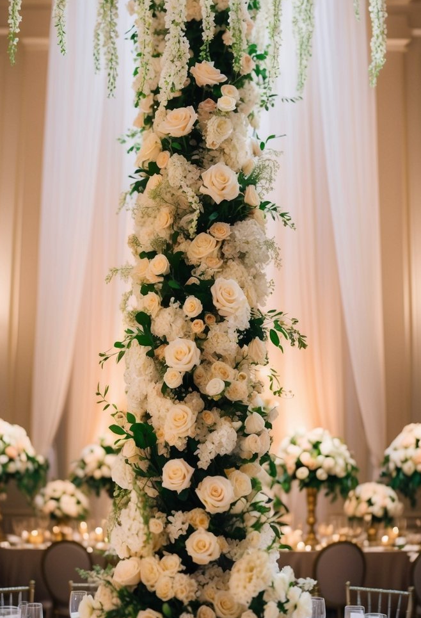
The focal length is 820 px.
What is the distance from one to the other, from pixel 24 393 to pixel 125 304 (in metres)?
4.51

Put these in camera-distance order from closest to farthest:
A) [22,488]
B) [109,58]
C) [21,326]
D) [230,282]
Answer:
[230,282] → [109,58] → [22,488] → [21,326]

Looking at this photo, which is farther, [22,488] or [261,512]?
[22,488]

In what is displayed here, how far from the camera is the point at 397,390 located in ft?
23.0

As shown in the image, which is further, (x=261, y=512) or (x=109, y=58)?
(x=109, y=58)

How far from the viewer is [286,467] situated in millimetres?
6092

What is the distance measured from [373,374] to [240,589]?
15.6ft

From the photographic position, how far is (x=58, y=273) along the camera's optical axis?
6836 millimetres

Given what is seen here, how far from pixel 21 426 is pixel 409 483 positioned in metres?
3.15

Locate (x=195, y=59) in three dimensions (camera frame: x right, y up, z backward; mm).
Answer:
(-50, 826, -2705)

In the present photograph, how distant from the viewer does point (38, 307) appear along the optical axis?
6823 mm

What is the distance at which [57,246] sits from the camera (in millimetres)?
6865

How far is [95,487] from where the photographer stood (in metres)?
6.12

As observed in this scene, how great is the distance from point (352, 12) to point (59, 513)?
15.8ft

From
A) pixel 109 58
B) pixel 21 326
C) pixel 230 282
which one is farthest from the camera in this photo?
pixel 21 326

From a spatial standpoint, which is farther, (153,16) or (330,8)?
(330,8)

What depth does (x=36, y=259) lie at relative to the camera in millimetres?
7091

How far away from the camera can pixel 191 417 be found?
2367 millimetres

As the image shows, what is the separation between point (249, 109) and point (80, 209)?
4.32 metres

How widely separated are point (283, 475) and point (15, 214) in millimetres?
3194

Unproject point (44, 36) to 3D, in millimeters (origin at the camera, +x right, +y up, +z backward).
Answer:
(-1477, 2419, -7248)

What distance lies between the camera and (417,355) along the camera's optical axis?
7072mm

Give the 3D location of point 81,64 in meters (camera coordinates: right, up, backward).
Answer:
(-1.10, 2.09, -6.98)
